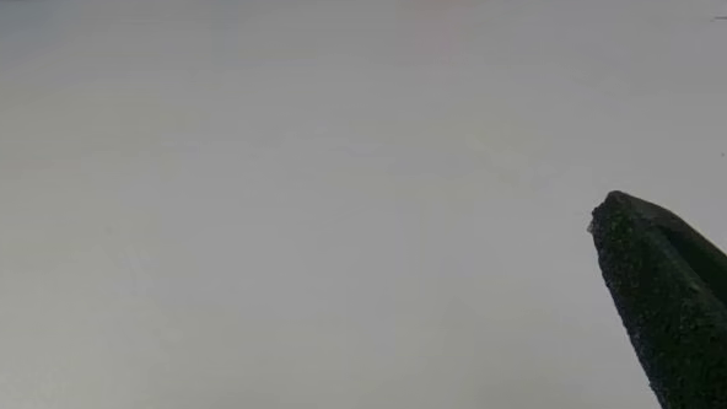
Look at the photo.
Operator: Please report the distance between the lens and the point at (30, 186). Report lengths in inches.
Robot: Approximately 13.3 in.
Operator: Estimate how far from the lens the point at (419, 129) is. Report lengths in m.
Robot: It's roughly 0.393 m from the lens.
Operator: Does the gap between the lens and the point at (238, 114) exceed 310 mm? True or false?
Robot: True.
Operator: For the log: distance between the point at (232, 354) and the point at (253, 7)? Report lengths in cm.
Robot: I'd say 27.9 cm.
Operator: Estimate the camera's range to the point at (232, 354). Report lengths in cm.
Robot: About 27.1 cm.
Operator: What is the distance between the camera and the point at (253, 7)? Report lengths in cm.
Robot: Around 48.9 cm.
